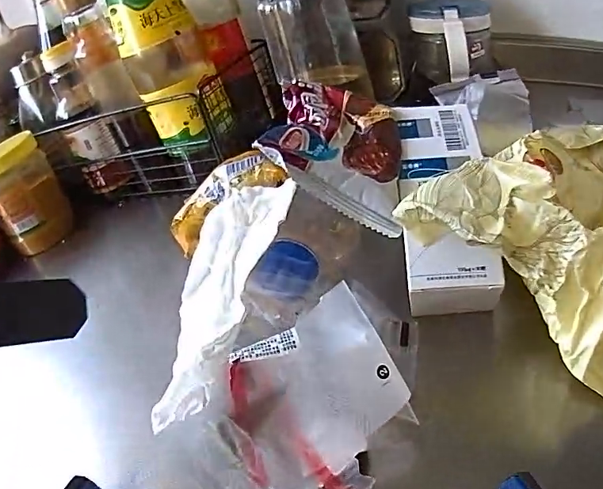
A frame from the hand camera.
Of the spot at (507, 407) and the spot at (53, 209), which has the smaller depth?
the spot at (507, 407)
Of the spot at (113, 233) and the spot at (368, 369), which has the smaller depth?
the spot at (368, 369)
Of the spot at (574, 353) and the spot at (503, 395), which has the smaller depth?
the spot at (574, 353)
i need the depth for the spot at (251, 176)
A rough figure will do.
~11 inches
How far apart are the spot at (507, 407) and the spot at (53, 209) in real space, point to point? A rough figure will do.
~16 inches
